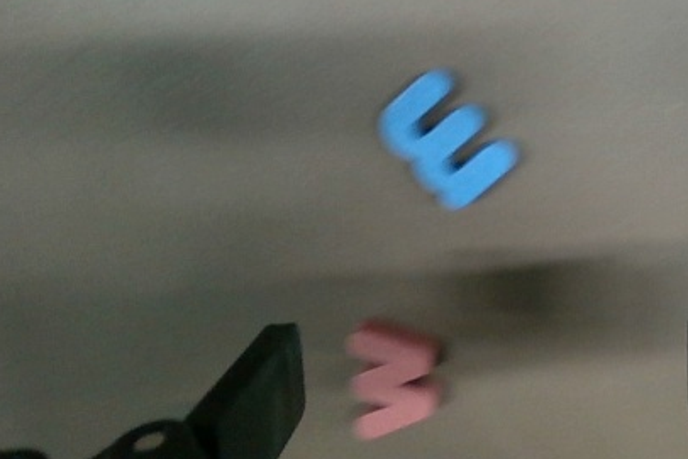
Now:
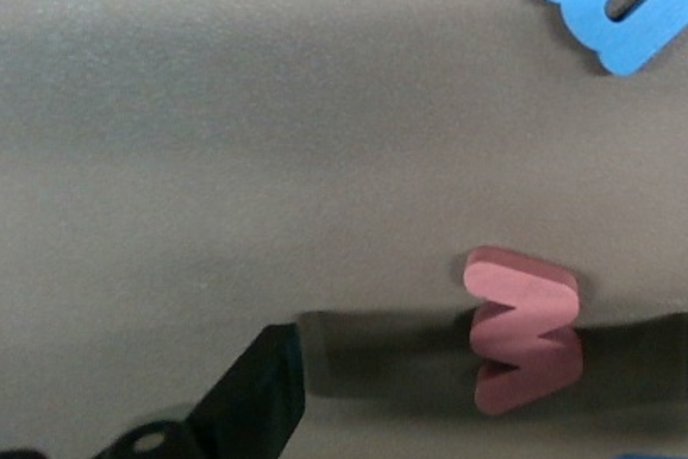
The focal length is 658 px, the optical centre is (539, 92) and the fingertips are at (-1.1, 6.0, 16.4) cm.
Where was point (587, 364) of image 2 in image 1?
[442, 404]
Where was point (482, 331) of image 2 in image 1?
[360, 380]
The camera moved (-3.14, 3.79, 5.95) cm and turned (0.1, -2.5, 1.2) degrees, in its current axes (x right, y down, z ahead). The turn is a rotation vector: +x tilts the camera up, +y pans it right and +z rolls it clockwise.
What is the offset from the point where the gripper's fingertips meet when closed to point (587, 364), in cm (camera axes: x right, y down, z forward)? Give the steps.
In image 1: (442, 404)
Lens distortion: small
With the camera's turn undone = (442, 404) rotated by (-0.1, 2.5, -1.2) degrees = (478, 405)
Shift in x = 478 - 587 = -109 px
Pixels from centre = 478 - 539 = -61 px
Depth = (focal length * move right - pixels from centre * move ahead) / shift = (658 * (-3.14) - (-61) * 5.95) / (-109) = (-2066.12 - (-362.95)) / (-109) = -1703.17 / (-109) = 15.6 cm
Right of the camera = (x - centre x) * depth / focal length = (587 - 539) * 15.6 / 658 = 1.1 cm
Down from the camera = (y - centre y) * depth / focal length = (364 - 92) * 15.6 / 658 = 6.4 cm
Offset = (right, down, depth) - fingertips = (1.1, 6.4, 15.6) - (-1.1, 6.0, 16.4) = (2.2, 0.4, -0.8) cm
Is that point where the fingertips would close? maybe
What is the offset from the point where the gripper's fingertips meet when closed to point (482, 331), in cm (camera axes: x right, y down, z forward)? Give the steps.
In image 1: (360, 380)
Lens distortion: small
With the camera's turn undone = (360, 380) rotated by (-0.1, 2.5, -1.2) degrees = (396, 382)
Shift in x = 396 - 482 = -86 px
Pixels from centre = 396 - 539 = -143 px
Depth = (focal length * move right - pixels from centre * move ahead) / shift = (658 * (-3.14) - (-143) * 5.95) / (-86) = (-2066.12 - (-850.85)) / (-86) = -1215.27 / (-86) = 14.1 cm
Right of the camera = (x - centre x) * depth / focal length = (482 - 539) * 14.1 / 658 = -1.2 cm
Down from the camera = (y - centre y) * depth / focal length = (331 - 92) * 14.1 / 658 = 5.1 cm
Offset = (right, down, depth) - fingertips = (-1.2, 5.1, 14.1) - (-1.1, 6.0, 16.4) = (-0.1, -0.9, -2.3) cm
Is that point where the fingertips would close? maybe
